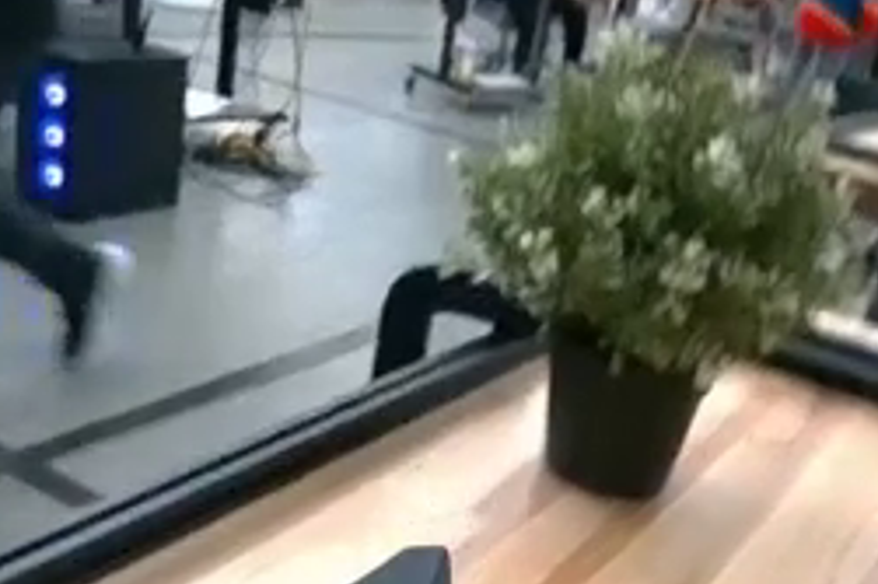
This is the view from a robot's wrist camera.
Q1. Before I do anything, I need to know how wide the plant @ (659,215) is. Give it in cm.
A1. 16.4

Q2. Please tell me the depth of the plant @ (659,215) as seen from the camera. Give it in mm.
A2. 481

